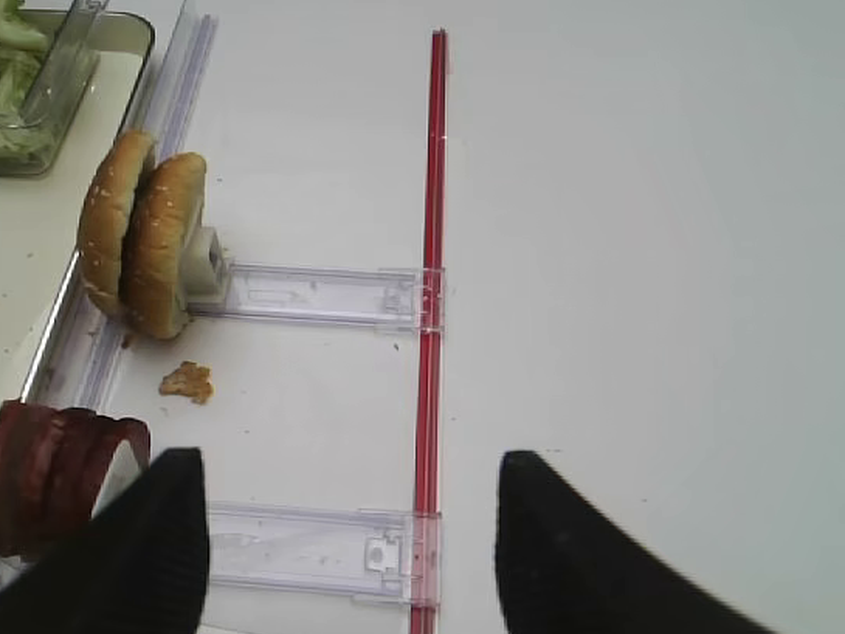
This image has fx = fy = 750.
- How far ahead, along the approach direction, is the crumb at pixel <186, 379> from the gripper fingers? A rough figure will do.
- 24 cm ahead.
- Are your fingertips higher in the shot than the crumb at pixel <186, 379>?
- No.
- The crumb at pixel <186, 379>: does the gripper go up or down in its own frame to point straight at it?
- You'd move down.
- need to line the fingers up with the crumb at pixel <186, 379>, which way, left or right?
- From what I can see, left.
